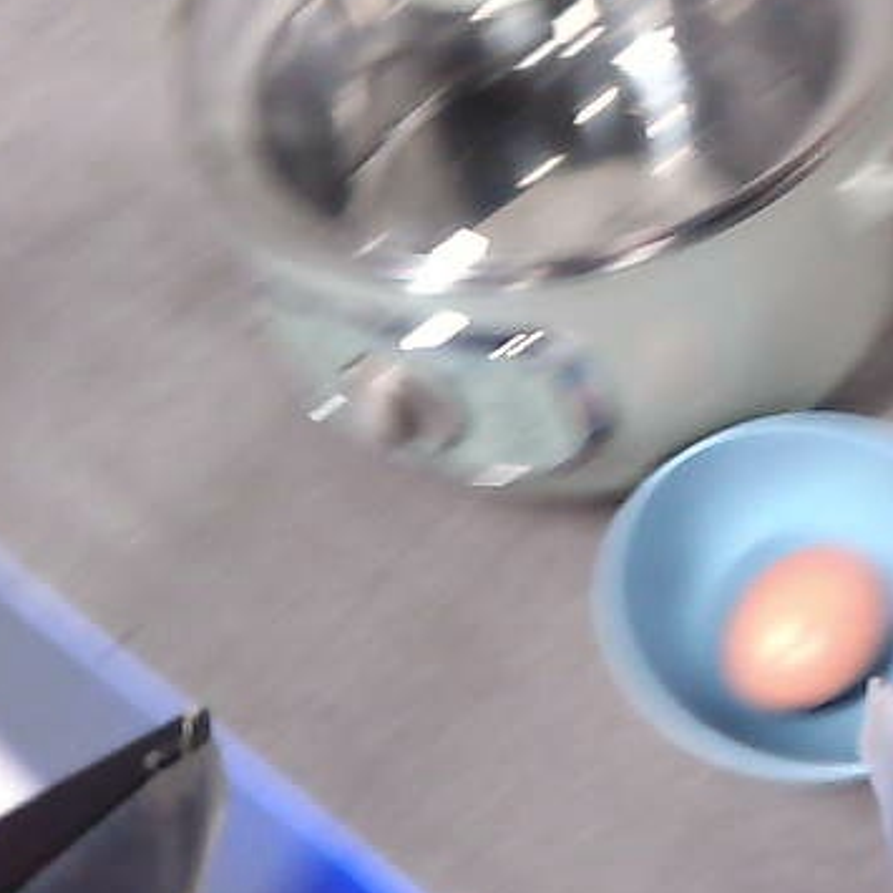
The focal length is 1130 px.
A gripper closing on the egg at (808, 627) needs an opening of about 6 centimetres.
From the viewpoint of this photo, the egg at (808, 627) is 35 centimetres away.
